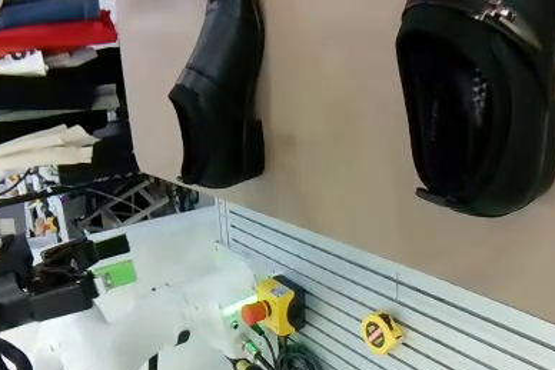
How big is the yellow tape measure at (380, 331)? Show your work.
Physical size ≈ 5.6 cm
Opposite edges: (369, 316), (392, 347)
Apparent size = √((392 - 369)² + (347 - 316)²) = 39 px
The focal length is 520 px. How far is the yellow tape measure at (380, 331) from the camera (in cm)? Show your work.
Depth = focal length × physical size / apparent size = 520 × 5.6 / 39 = 74.7 cm
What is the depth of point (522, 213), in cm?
34.9
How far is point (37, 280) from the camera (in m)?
0.485
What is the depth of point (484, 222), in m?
0.383
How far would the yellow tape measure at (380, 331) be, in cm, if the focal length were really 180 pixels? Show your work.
Depth = focal length × physical size / apparent size = 180 × 5.6 / 39 = 25.8 cm
